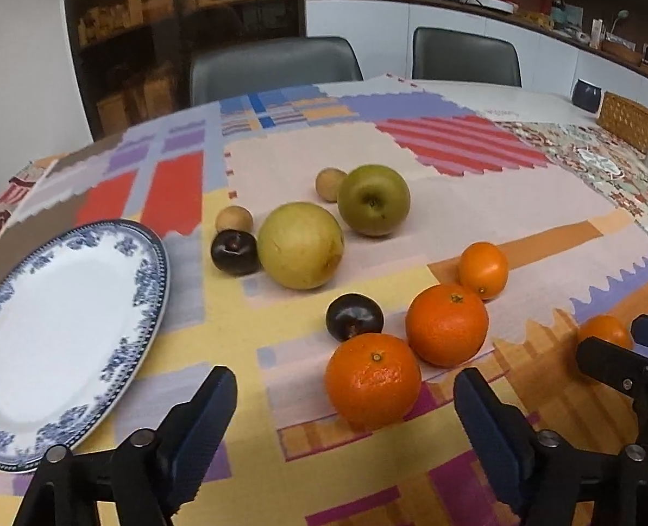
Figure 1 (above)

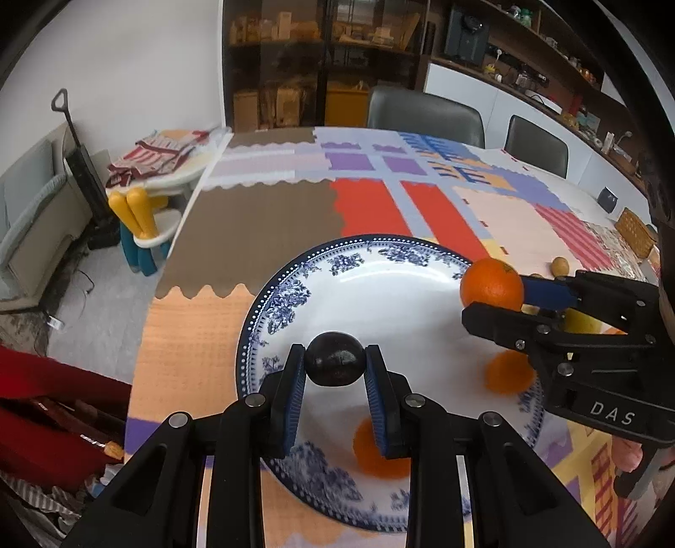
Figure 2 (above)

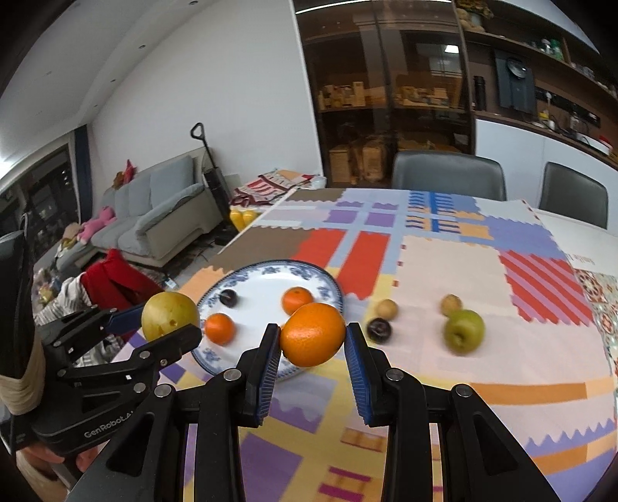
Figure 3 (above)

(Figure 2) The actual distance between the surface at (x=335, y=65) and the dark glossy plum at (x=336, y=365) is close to 130 centimetres.
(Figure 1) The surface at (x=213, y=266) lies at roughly 22 centimetres from the camera.
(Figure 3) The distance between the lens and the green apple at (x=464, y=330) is 20 centimetres.
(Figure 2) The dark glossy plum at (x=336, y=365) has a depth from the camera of 11 centimetres.
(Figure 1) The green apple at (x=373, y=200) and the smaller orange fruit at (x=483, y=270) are 8 centimetres apart.
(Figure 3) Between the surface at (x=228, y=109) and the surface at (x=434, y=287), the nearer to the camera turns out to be the surface at (x=434, y=287).
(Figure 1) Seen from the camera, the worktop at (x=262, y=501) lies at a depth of 11 centimetres.
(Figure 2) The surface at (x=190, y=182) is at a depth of 85 centimetres.
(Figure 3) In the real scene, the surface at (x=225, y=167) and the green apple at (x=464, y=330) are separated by 216 centimetres, point to point.
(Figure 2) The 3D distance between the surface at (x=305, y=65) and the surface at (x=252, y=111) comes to 33 centimetres.
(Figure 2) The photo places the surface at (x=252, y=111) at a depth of 94 centimetres.
